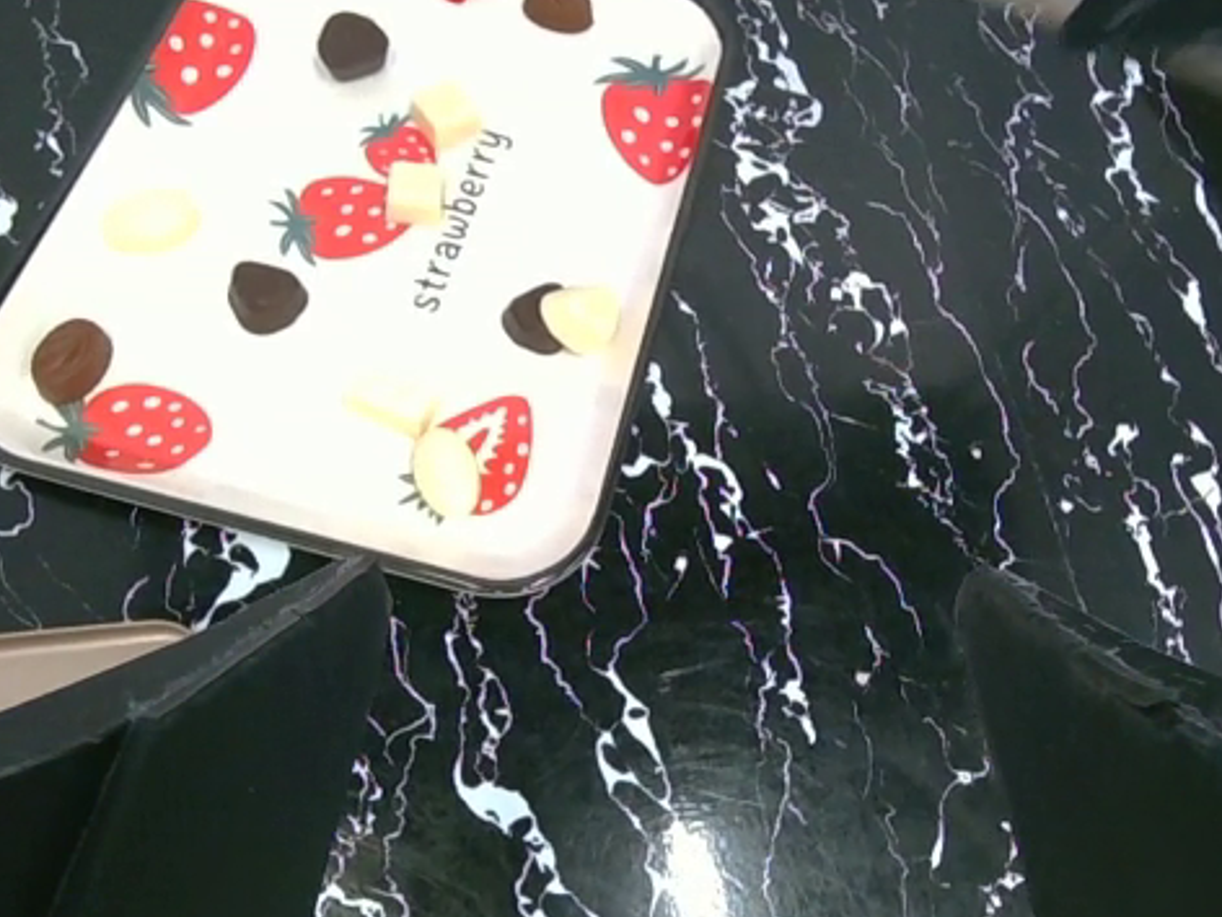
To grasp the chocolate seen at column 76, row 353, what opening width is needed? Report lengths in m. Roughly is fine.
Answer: 0.03
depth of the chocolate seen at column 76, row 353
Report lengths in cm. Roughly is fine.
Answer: 40
